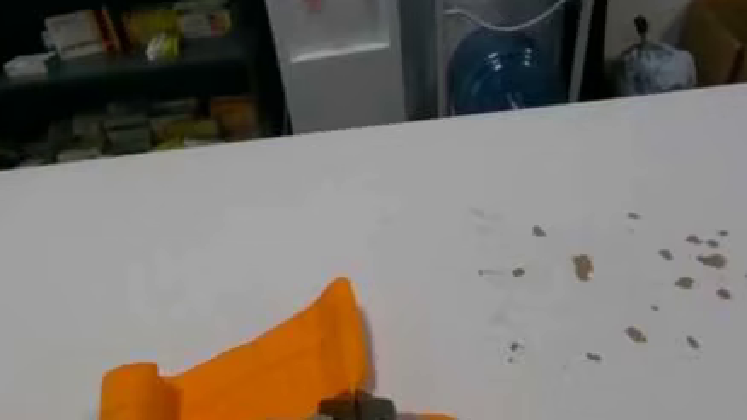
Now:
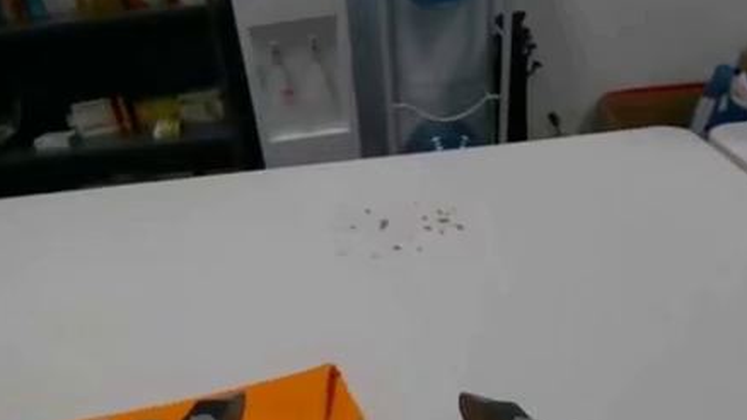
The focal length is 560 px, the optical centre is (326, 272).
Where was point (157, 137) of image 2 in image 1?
[152, 59]
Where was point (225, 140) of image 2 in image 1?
[236, 60]
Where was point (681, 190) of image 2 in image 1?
out of view
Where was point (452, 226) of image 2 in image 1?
[740, 277]
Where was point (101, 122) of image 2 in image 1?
[84, 39]
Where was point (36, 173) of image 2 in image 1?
[11, 103]
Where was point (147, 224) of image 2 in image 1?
[120, 246]
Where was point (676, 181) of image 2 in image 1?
out of view
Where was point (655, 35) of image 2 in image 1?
out of view
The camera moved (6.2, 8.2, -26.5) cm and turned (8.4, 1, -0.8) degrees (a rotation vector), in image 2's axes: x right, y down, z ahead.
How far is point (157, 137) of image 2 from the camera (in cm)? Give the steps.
Same point in image 1: (152, 59)
Lens distortion: small
Without the rotation = (152, 59) rotated by (-8.4, -1, 0.8) degrees = (151, 145)
Parallax in y = 145 - 137 = 8 px, too small to triangulate
Depth ~ 177.3 cm
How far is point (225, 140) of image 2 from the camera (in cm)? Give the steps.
Same point in image 1: (236, 60)
Lens distortion: small
Without the rotation = (236, 60) rotated by (-8.4, -1, 0.8) degrees = (232, 148)
Parallax in y = 148 - 140 = 8 px, too small to triangulate
Depth ~ 173.6 cm
